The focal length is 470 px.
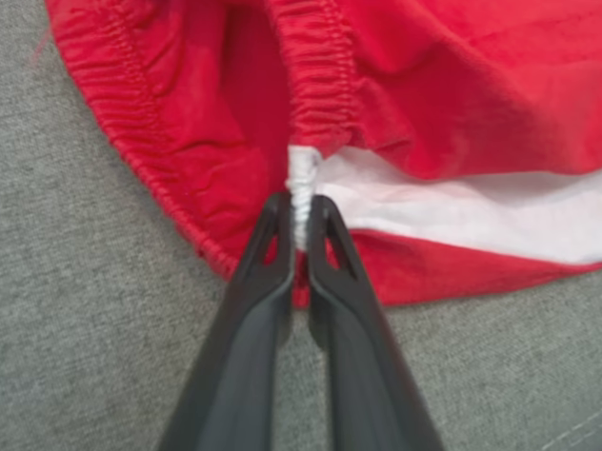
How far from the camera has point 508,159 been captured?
131 mm

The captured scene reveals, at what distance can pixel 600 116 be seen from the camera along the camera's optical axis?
0.457ft

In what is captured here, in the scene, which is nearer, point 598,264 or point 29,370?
point 29,370

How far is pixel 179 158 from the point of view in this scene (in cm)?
12.4

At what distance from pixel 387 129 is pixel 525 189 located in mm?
53

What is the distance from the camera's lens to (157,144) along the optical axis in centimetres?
12.3

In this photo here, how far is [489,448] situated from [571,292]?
55mm

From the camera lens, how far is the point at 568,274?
149 millimetres

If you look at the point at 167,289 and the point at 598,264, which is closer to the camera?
the point at 167,289

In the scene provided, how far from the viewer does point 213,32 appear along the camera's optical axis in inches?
5.11

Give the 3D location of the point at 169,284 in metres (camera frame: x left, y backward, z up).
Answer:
(0.032, -0.114, -0.014)

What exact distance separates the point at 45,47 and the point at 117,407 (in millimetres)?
96

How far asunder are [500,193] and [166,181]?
10.0 centimetres

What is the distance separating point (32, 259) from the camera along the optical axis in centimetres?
10.7

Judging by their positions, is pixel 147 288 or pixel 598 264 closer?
pixel 147 288

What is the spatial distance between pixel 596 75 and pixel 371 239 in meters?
0.087

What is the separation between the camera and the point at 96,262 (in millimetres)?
110

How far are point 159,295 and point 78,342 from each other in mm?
20

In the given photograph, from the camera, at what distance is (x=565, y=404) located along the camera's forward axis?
5.53 inches

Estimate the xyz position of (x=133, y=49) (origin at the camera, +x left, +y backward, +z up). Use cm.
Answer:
(4.7, -12.6, 5.0)

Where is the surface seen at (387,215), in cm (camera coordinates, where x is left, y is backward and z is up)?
(-2.4, -12.9, 0.3)
